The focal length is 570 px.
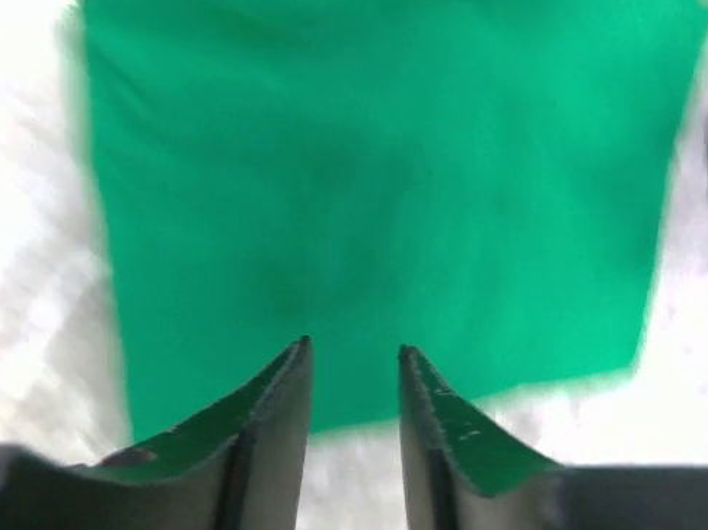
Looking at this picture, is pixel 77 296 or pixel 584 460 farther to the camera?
pixel 584 460

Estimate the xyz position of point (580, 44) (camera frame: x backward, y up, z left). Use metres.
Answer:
(-0.229, 0.089, -0.092)

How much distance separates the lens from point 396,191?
0.710 ft

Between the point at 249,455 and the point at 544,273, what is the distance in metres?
0.209

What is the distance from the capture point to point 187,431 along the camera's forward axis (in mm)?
88

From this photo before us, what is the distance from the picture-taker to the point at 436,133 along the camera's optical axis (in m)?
0.215

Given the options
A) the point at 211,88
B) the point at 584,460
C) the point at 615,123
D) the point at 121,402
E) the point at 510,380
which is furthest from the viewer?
the point at 584,460

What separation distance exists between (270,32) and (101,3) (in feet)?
0.158

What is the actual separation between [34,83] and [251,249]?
8.0 centimetres

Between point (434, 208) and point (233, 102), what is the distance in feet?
0.283

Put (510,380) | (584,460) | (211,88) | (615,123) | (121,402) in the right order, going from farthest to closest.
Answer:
1. (584,460)
2. (510,380)
3. (615,123)
4. (121,402)
5. (211,88)

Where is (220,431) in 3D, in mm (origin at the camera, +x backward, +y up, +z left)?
(-87, -26, 20)

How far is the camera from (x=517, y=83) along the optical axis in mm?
222

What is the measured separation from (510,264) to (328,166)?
0.320 ft

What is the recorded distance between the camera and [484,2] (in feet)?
0.679

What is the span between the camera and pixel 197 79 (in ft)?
0.587

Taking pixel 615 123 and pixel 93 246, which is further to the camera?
pixel 615 123

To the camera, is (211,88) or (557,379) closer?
(211,88)

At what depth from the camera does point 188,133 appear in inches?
7.20

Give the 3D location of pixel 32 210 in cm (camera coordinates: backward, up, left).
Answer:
(-17.6, 1.6, 9.7)

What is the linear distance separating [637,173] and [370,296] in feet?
0.470

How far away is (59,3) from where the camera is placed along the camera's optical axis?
164mm

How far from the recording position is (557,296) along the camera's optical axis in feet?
0.876
